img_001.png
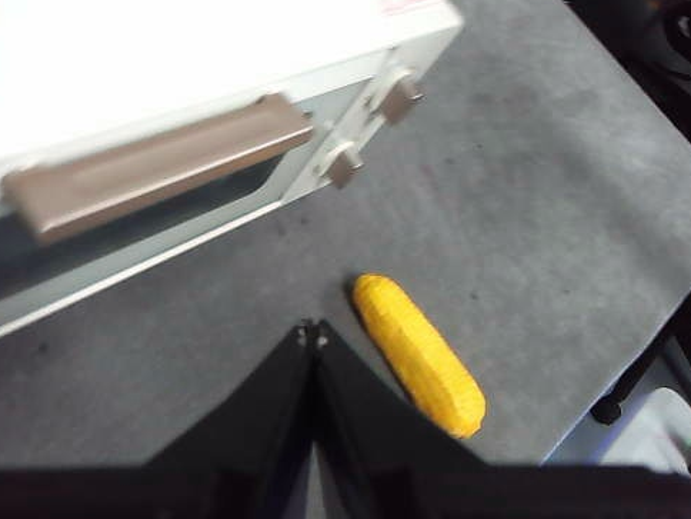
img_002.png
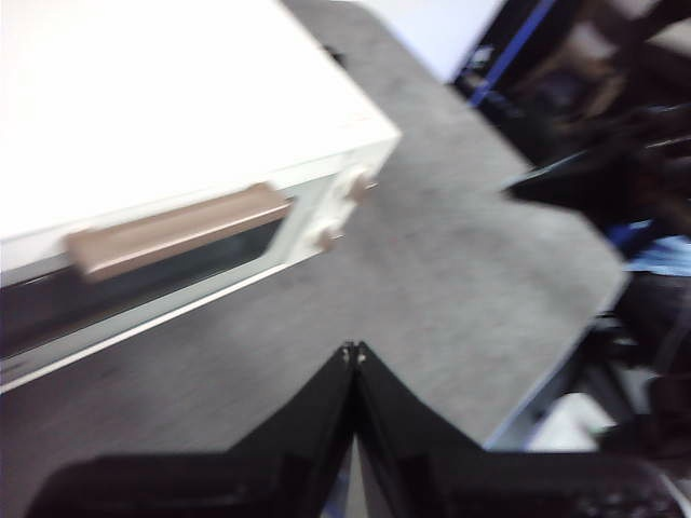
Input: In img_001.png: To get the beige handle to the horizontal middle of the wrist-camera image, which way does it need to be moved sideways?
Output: right
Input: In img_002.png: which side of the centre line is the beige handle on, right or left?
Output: left
